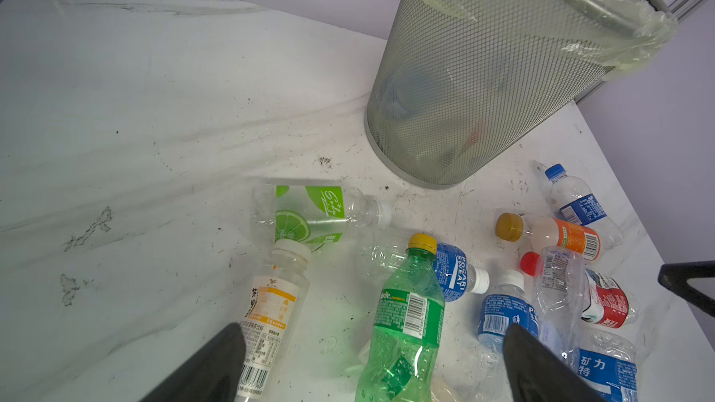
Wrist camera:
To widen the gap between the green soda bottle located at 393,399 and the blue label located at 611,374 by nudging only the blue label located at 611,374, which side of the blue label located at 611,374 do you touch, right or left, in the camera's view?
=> left
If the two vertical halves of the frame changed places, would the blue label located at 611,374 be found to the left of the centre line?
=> yes
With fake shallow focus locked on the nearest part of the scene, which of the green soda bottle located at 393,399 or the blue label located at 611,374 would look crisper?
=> the green soda bottle
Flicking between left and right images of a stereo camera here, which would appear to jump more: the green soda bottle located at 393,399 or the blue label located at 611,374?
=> the green soda bottle
